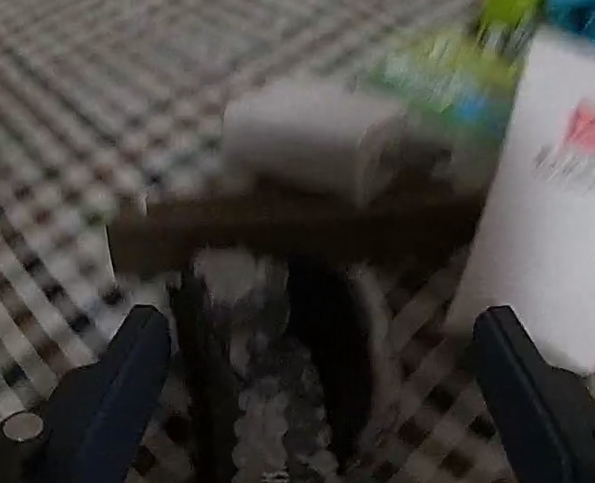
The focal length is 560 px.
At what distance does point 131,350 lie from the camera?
95 millimetres

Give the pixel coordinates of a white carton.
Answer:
[577,198]

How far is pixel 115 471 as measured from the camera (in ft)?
0.268

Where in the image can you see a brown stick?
[294,229]

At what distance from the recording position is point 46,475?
0.224 feet

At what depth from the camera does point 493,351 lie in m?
0.097

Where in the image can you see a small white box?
(312,139)

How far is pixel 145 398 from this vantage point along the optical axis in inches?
3.89

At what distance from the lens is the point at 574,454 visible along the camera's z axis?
68mm

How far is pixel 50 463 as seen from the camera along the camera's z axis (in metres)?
0.070
